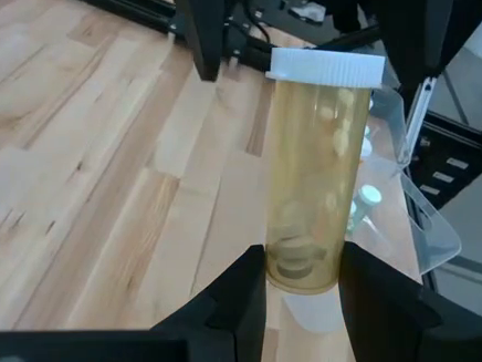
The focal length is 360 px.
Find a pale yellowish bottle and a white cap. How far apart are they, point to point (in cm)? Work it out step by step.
Pale yellowish bottle: pixel (326, 81), depth: about 7.8 cm
White cap: pixel (302, 65), depth: about 7.8 cm
Gap across the image: about 0.6 cm
Depth gap = 7.8 - 7.8 = 0.0 cm
Straight-line distance = sqrt(gap across the image^2 + depth gap^2) = sqrt(0.6^2 + 0.0^2) = 0.6 cm
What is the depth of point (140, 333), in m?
0.036
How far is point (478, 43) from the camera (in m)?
3.975
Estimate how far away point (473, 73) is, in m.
3.693
